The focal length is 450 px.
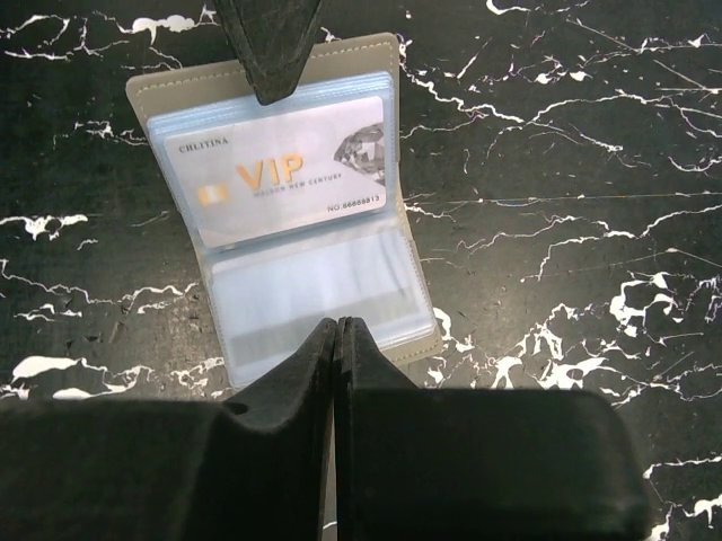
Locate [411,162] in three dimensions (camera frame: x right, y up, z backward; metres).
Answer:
(0.025, 0.058, -0.229)

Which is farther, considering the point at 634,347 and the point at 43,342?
the point at 634,347

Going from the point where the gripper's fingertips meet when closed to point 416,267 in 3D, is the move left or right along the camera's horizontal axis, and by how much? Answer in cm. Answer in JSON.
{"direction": "right", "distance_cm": 3.6}

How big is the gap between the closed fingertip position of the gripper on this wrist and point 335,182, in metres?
0.074

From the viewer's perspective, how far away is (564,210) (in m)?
0.241

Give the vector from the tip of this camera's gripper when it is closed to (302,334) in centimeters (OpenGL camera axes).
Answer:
(-1.9, -1.1, -5.5)

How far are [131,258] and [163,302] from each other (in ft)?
0.083

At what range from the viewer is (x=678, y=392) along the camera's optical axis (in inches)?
9.63

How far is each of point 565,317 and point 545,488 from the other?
229 mm

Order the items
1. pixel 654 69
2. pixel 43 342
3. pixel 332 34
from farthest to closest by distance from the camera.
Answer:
pixel 654 69, pixel 332 34, pixel 43 342

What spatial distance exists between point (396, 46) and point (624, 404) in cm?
22.7

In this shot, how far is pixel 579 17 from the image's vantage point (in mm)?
251

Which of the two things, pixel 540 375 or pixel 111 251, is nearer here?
pixel 111 251

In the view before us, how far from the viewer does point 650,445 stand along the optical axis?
24.0 cm

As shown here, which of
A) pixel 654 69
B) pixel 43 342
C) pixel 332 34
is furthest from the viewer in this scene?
pixel 654 69

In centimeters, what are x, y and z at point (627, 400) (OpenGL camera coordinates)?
(14.5, -6.9, -24.0)

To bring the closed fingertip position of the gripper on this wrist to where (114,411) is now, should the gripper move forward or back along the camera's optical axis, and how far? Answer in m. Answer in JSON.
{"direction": "back", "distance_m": 0.117}

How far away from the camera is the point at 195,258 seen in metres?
0.210

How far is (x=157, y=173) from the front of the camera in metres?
0.210

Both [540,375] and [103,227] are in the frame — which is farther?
[540,375]

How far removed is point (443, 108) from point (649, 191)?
0.419 feet

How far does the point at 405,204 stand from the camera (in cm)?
22.7

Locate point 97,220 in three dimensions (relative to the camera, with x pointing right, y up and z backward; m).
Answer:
(-0.123, 0.025, -0.205)

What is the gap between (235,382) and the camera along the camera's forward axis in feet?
0.661

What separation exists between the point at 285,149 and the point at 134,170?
82mm

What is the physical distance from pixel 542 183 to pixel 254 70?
0.166 meters

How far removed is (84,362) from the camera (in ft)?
0.656
